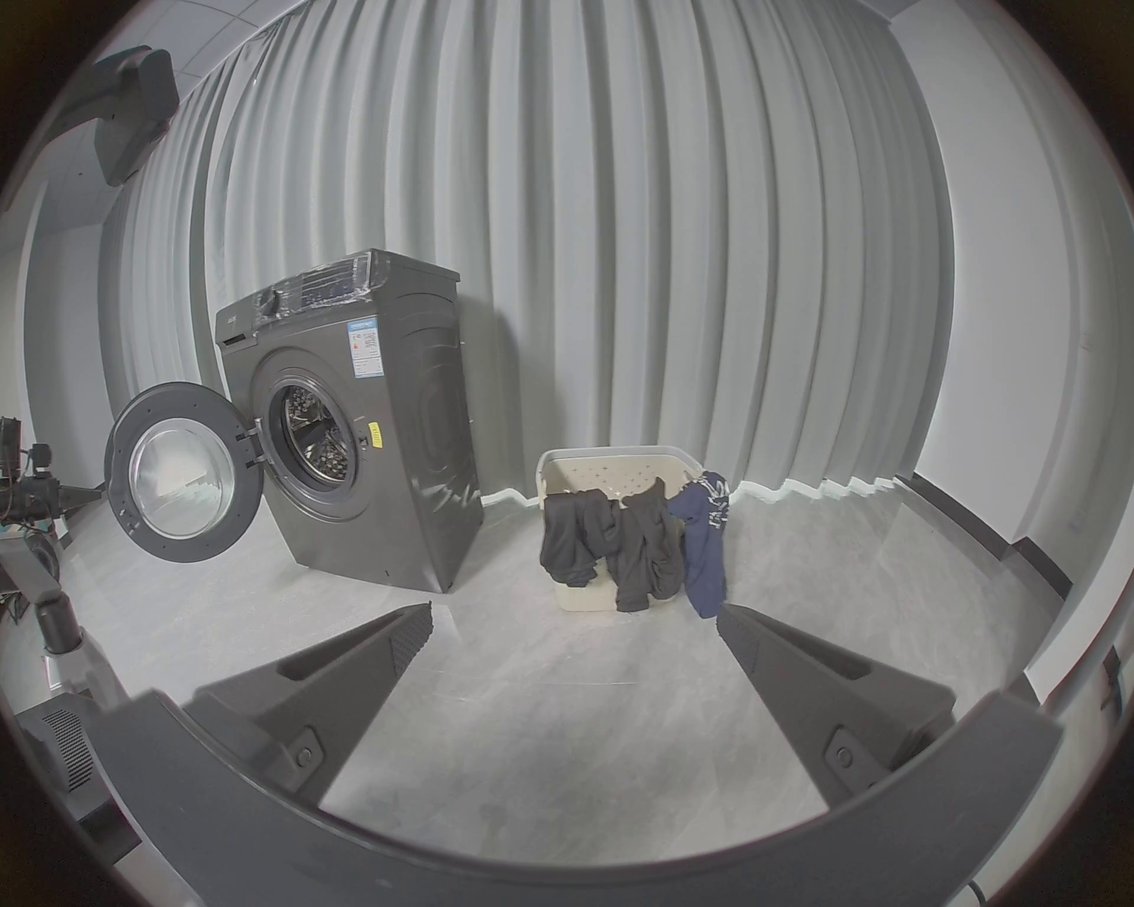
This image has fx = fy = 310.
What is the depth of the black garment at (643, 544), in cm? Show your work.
Physical size ≈ 11.7 cm
Opposite edges: (619, 549), (679, 539)
Size in pixels = √((679 − 619)² + (549 − 539)²) = 61 px
Depth = focal length × physical size / size in pixels = 310 × 11.7 / 61 = 59.5 cm
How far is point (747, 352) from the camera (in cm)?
94.7
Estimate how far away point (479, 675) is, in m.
0.564
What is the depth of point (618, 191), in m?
0.793
